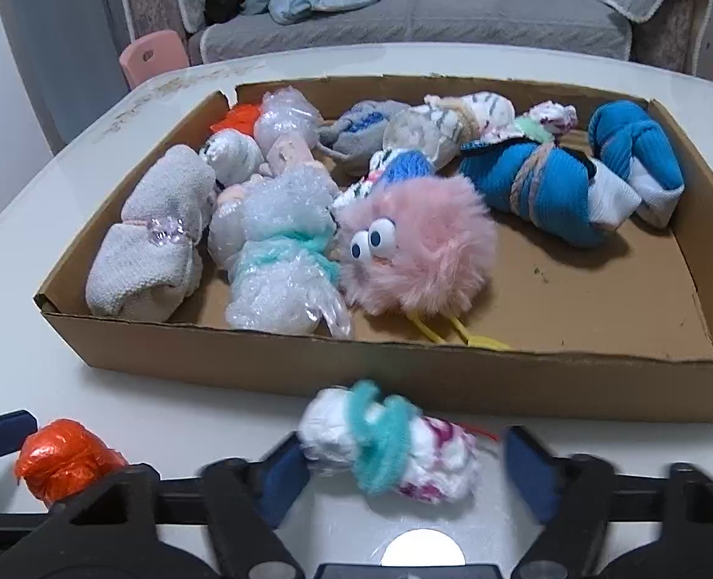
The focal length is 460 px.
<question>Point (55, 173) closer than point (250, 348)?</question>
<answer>No</answer>
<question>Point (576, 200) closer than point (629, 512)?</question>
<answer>No</answer>
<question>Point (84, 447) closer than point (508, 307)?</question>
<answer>Yes</answer>
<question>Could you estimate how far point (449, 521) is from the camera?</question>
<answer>0.137 m.</answer>
